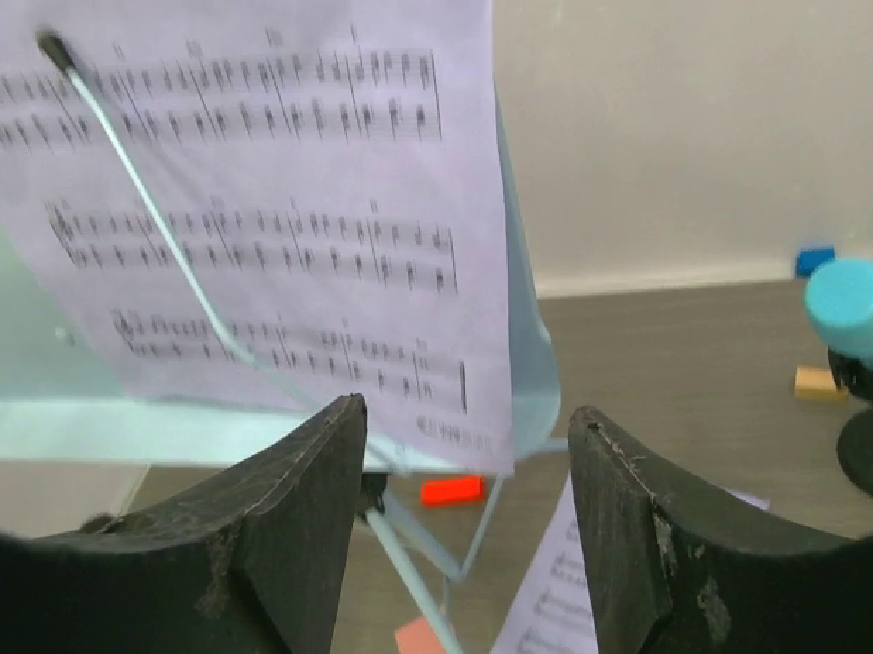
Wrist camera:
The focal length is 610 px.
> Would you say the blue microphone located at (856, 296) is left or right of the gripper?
right
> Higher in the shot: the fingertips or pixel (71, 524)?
the fingertips
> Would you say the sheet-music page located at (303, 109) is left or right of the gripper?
left
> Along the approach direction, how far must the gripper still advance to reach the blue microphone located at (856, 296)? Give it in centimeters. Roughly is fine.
12 cm
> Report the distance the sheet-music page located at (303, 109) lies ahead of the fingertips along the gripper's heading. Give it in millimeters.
82 mm
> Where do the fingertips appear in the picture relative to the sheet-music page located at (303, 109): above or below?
below
